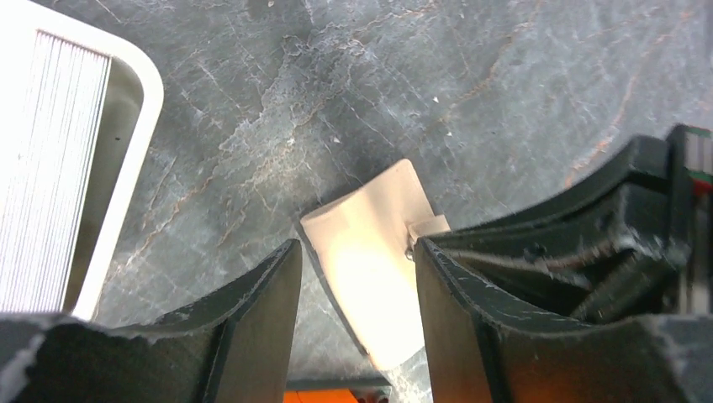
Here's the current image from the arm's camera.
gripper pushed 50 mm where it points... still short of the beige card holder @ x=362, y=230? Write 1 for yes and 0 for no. 0
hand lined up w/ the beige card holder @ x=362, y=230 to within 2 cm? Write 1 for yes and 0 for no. 0
